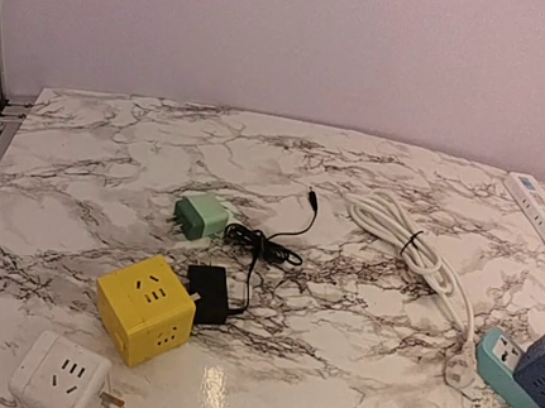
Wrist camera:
Prompt: For a person standing where the camera is and facing the same way, which hand, right or left, is nearer to the yellow cube socket?
Response: left

Prompt: Suppose the gripper picks items starting from the bottom of the frame and working up. Which of the black adapter at (x=206, y=279) or the green adapter at (x=201, y=215) does it pick first?
Response: the black adapter

